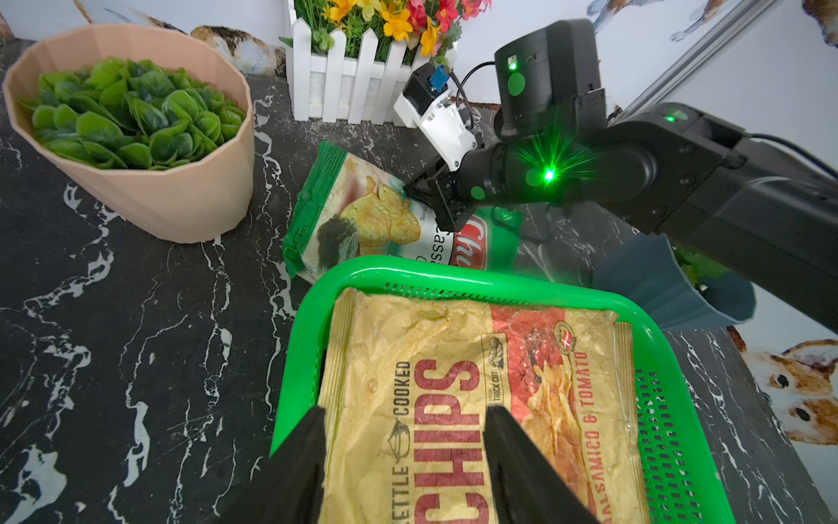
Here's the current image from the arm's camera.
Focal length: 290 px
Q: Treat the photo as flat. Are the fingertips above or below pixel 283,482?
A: above
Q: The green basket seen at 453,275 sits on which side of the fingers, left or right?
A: right
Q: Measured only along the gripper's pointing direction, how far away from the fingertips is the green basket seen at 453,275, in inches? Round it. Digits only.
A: 6
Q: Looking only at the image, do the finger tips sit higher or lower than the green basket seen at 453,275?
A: lower
